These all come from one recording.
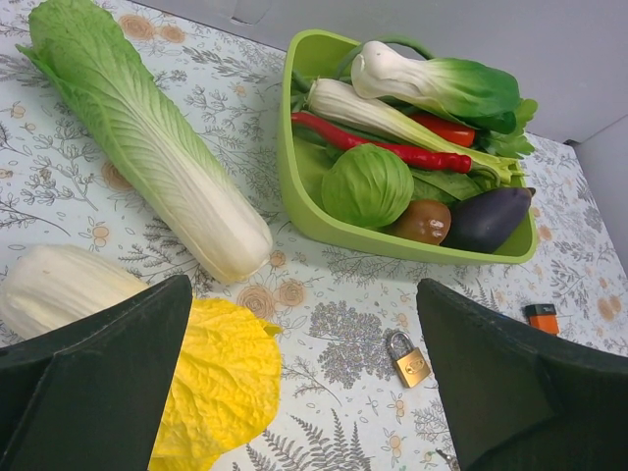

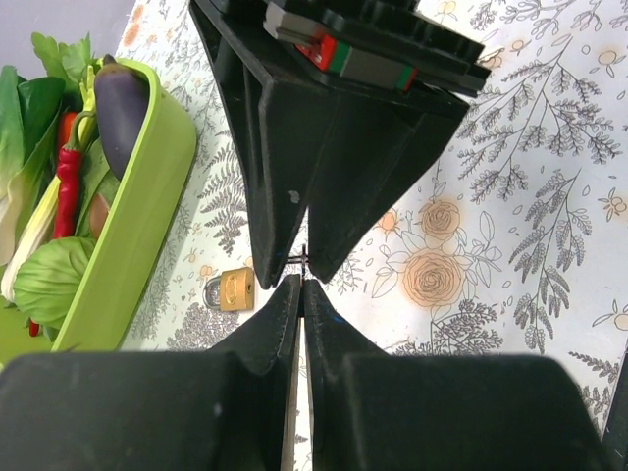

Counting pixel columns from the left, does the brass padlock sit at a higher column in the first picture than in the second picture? Yes
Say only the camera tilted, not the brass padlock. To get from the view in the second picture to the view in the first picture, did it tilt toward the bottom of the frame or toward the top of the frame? Toward the top of the frame
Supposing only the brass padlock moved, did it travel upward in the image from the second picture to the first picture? No
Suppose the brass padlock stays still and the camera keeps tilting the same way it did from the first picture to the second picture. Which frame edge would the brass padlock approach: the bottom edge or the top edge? The top edge
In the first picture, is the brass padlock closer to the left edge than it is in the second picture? No
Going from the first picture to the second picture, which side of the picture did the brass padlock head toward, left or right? Left
